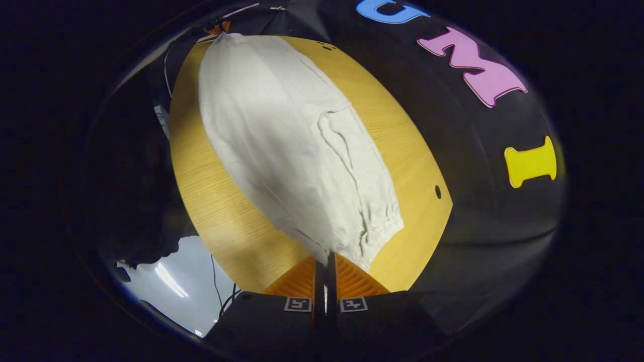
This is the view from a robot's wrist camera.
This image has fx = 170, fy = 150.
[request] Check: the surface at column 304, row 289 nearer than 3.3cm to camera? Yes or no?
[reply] No.
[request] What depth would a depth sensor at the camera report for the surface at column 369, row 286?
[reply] 7.9cm.
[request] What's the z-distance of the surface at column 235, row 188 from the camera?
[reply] 17.2cm.
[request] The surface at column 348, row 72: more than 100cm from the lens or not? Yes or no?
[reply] No.
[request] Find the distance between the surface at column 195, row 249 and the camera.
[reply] 69.9cm.
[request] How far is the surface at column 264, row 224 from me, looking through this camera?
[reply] 17.7cm.
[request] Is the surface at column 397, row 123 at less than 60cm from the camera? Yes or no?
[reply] Yes.
